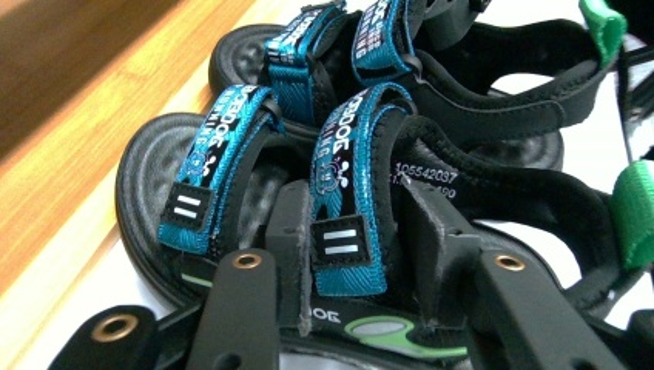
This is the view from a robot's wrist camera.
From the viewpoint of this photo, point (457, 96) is 130 millimetres away.
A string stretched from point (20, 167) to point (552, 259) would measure 271 millimetres.
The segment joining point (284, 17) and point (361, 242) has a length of 218 millimetres.
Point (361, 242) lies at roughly 83 millimetres from the camera.
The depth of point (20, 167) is 167 millimetres.
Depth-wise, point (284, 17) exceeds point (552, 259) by 81 millimetres.
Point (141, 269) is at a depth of 125 millimetres.
